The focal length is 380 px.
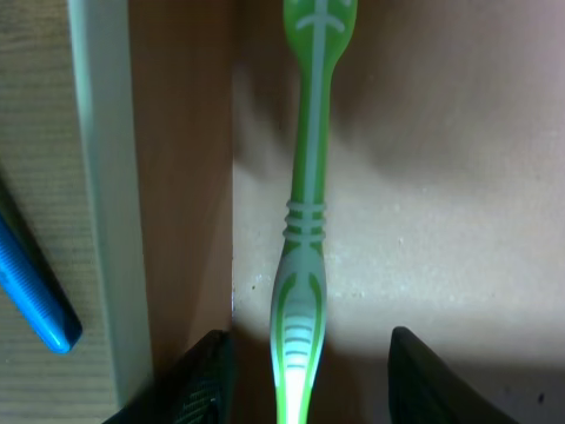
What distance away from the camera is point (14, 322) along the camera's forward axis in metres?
0.17

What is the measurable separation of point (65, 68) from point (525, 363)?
21.5 cm

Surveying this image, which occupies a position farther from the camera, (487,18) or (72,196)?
(72,196)

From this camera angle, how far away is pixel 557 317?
15.2cm

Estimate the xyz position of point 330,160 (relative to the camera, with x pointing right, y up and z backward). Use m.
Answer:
(0.017, 0.018, -0.137)

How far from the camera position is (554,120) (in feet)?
0.42

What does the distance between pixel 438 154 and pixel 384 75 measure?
0.111 ft

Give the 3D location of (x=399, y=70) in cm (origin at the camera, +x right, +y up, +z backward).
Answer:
(3.9, 4.7, -12.6)

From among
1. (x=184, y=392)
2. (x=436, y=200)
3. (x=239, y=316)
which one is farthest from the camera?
(x=239, y=316)

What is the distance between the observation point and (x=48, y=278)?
6.34 inches

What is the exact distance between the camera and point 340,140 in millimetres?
135

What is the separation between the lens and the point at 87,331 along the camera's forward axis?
169mm

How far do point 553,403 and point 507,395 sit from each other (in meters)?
0.02

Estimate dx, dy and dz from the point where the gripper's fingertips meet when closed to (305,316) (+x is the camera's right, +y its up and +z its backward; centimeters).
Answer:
(0.2, 1.0, 0.8)

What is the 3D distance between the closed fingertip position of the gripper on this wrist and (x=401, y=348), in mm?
28

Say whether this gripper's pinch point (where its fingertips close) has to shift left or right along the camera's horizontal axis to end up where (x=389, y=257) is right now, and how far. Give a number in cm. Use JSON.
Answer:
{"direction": "right", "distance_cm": 3.8}

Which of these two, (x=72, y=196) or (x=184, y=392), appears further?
(x=72, y=196)

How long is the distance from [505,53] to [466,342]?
11.4 cm

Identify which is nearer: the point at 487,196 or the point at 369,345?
the point at 487,196

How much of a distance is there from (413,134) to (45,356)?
18.3 cm

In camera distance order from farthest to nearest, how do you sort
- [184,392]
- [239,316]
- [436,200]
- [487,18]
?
1. [239,316]
2. [436,200]
3. [487,18]
4. [184,392]

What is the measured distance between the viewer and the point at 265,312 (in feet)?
0.52

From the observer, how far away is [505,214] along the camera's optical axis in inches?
5.48

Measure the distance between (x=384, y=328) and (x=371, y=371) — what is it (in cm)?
2.3

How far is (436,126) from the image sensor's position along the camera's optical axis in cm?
13.1

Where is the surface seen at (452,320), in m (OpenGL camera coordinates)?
(0.071, -0.045, -0.155)

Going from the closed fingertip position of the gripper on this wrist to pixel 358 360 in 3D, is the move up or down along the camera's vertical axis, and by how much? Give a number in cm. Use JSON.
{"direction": "down", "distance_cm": 3.1}
